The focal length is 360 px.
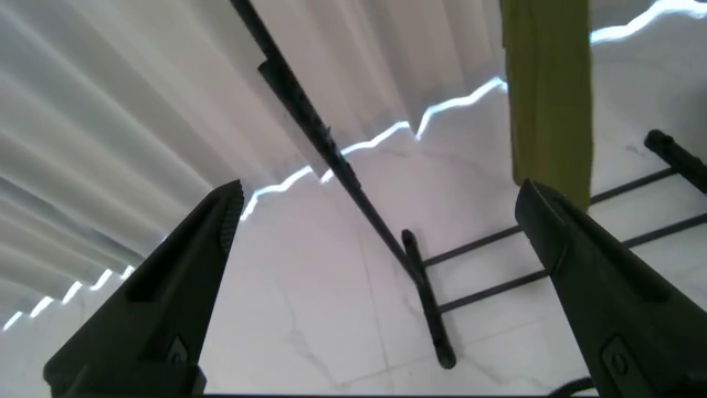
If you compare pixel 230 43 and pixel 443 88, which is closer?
pixel 230 43

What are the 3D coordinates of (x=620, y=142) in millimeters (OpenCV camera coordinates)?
(738, -162, 985)

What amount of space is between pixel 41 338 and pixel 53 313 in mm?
118

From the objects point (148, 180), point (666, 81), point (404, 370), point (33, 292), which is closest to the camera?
point (404, 370)

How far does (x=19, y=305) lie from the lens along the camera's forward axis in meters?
1.665

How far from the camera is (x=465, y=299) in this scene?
907 millimetres

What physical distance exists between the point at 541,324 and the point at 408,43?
3.052 ft

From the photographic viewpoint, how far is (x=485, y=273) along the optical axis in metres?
0.930

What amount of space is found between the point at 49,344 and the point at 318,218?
4.340ft

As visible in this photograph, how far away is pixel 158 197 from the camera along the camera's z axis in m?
1.344

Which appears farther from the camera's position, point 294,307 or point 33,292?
point 33,292

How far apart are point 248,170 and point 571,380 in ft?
4.003

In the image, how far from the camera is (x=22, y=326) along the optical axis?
1689 millimetres

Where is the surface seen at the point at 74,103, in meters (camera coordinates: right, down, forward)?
(-0.825, -0.290, 1.054)

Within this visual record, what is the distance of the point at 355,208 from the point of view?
1.251 metres

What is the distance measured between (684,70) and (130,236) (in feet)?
6.485

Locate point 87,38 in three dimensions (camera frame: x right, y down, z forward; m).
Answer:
(-0.732, -0.450, 0.982)

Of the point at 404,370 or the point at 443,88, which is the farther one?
the point at 443,88

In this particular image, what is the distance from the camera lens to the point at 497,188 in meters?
1.061

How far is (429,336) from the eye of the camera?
881mm

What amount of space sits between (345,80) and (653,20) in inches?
41.52

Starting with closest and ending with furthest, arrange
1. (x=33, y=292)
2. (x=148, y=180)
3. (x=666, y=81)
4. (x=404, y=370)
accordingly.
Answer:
1. (x=404, y=370)
2. (x=666, y=81)
3. (x=148, y=180)
4. (x=33, y=292)

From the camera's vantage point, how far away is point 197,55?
3.493 ft
